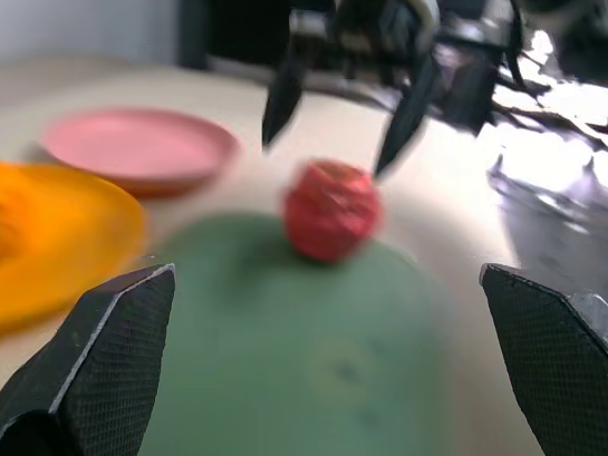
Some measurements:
Input: Which sits further from the lens, the point at (359,274) or the point at (2,358)? Use a full sentence.
Output: Between the point at (2,358) and the point at (359,274), the more distant from the lens is the point at (359,274).
Input: how far apart the point at (6,268) and the point at (359,274)
Use a full sentence.
Output: Between the point at (6,268) and the point at (359,274), the distance is 0.241 metres.
Input: What distance is the point at (334,368) from the camera at? Use a full sentence.
Output: Relative to the camera, the point at (334,368) sits at a depth of 0.248 metres.
